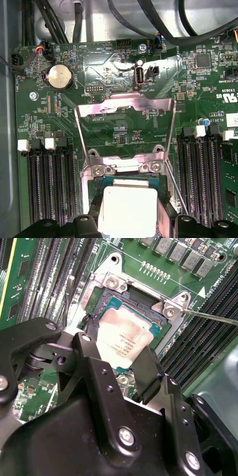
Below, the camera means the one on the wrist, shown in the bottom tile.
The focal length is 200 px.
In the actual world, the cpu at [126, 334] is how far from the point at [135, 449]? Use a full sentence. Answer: The vector from the cpu at [126, 334] to the point at [135, 449] has a length of 9.6 centimetres.
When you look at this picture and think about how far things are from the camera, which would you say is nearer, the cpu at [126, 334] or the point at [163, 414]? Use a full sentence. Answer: Comparing the cpu at [126, 334] and the point at [163, 414], the smaller distance from the camera belongs to the point at [163, 414].
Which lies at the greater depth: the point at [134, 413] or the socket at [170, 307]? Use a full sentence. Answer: In terms of distance to the camera, between the point at [134, 413] and the socket at [170, 307] the larger belongs to the socket at [170, 307].
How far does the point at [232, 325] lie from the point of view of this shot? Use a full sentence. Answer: The distance between the lens and the point at [232, 325] is 15.5 centimetres.
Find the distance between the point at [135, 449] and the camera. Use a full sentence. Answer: Looking through the camera, the point at [135, 449] is about 6.2 centimetres away.
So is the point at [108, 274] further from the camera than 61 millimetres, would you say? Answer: yes
